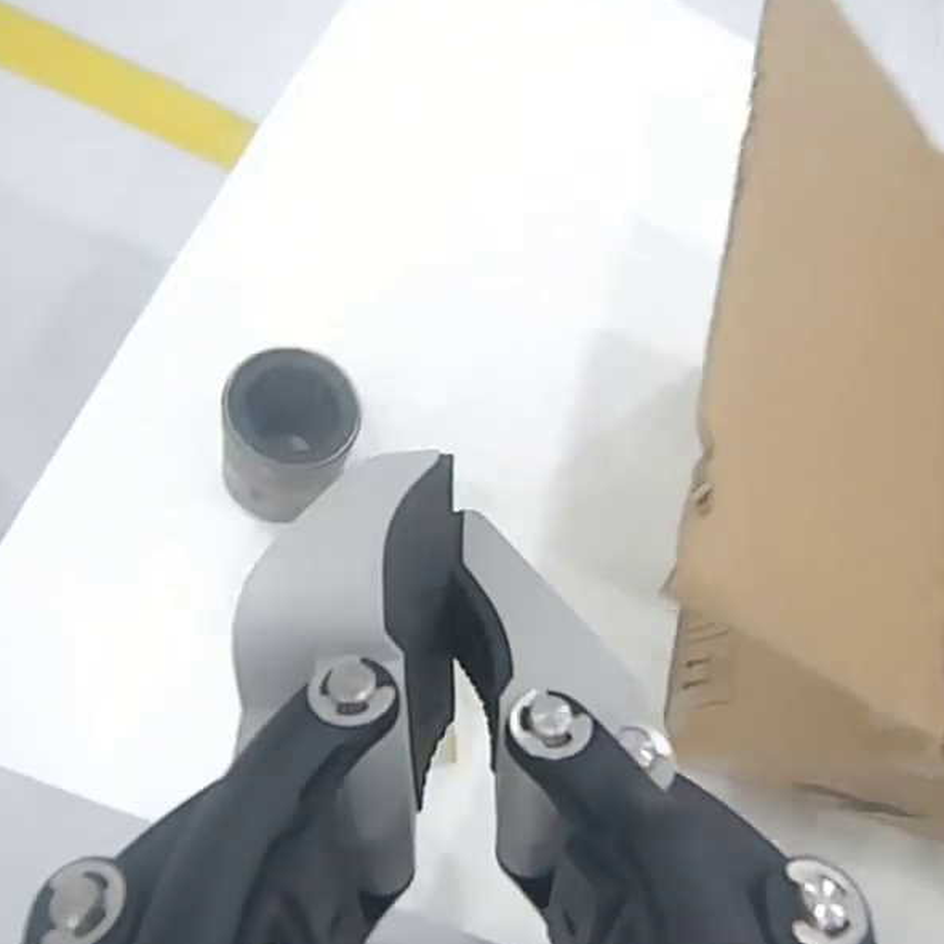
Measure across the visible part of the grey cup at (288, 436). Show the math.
Actual size ≈ 4.9 cm
Endpoints: (221, 436), (357, 436)
Size in pixels = 357 − 221 = 136 px
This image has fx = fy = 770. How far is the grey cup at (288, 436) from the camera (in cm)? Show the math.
Distance = focal length × actual size ÷ size in pixels = 770 × 4.9 ÷ 136 = 27.7 cm
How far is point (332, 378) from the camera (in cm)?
29.2
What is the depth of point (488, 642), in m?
0.11
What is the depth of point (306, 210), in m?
0.39
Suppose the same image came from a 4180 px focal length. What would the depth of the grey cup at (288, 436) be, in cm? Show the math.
Distance = focal length × actual size ÷ size in pixels = 4180 × 4.9 ÷ 136 = 150.6 cm
